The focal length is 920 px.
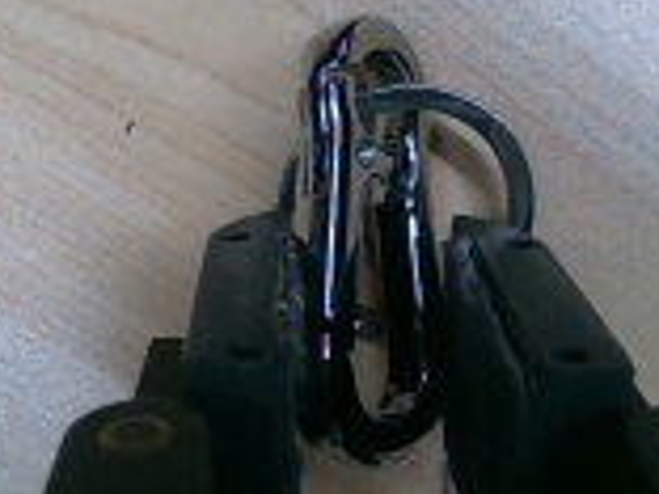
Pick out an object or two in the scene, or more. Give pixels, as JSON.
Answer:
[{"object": "dark ring", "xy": [361, 179]}]

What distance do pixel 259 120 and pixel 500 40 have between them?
0.030m

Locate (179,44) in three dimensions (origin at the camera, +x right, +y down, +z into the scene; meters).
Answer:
(-0.018, -0.024, 0.107)

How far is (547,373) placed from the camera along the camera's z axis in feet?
0.229

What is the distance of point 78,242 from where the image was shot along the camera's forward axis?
0.353ft

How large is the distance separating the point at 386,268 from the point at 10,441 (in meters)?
0.053

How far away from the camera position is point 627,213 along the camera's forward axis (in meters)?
0.115

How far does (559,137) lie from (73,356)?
0.064m

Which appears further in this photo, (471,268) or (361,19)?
(361,19)

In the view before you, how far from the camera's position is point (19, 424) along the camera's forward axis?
0.109 metres

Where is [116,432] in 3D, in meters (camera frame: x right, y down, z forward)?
(-0.016, 0.014, 0.070)

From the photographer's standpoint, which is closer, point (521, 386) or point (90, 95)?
point (521, 386)

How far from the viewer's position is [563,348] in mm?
72

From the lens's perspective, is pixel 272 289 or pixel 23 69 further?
pixel 23 69

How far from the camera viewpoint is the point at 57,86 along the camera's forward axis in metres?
0.106

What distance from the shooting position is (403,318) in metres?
0.089

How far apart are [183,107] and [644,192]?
5.7 centimetres

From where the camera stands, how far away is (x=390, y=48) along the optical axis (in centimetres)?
10.8
